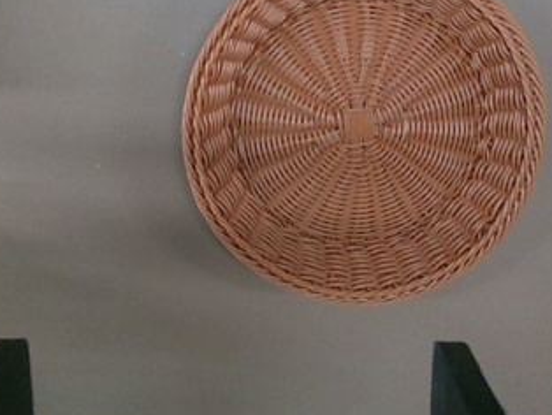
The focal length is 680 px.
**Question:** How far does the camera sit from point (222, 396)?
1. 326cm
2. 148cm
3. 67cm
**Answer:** 3.

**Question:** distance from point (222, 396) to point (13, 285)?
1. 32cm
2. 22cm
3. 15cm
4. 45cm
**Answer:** 2.

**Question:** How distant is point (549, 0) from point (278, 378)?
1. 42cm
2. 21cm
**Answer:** 1.

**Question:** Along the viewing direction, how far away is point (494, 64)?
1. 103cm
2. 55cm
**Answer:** 2.

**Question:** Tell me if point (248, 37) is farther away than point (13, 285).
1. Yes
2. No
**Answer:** 2.

